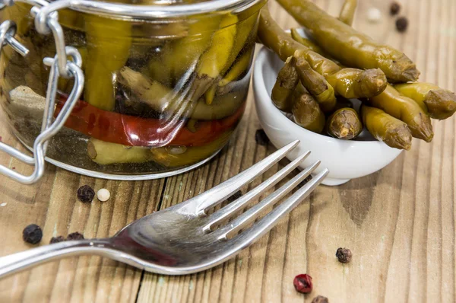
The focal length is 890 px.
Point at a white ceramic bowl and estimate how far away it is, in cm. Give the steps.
Pixel: (318, 145)
Endpoints: (253, 85), (368, 173)
Apparent size = √((368 - 253)² + (173 - 85)²) = 145 px
Physical size ≈ 6.1 cm
Distance = focal length · physical size / apparent size = 890 · 6.1 / 145 = 37.4 cm
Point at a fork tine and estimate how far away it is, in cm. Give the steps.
Pixel: (238, 181)
Endpoints: (196, 208), (299, 142)
Apparent size = √((299 - 196)² + (208 - 142)²) = 122 px
Physical size ≈ 4.9 cm
Distance = focal length · physical size / apparent size = 890 · 4.9 / 122 = 35.7 cm
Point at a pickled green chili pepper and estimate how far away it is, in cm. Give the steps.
Pixel: (166, 97)
Endpoints: (119, 82), (235, 111)
Apparent size = √((235 - 119)² + (111 - 82)²) = 120 px
Physical size ≈ 4.6 cm
Distance = focal length · physical size / apparent size = 890 · 4.6 / 120 = 34.1 cm
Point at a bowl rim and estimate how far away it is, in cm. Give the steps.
Pixel: (280, 116)
Endpoints: (253, 74), (391, 148)
Apparent size = √((391 - 253)² + (148 - 74)²) = 157 px
Physical size ≈ 6.8 cm
Distance = focal length · physical size / apparent size = 890 · 6.8 / 157 = 38.5 cm
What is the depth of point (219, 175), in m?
0.387
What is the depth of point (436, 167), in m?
0.407
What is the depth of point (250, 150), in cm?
40.4
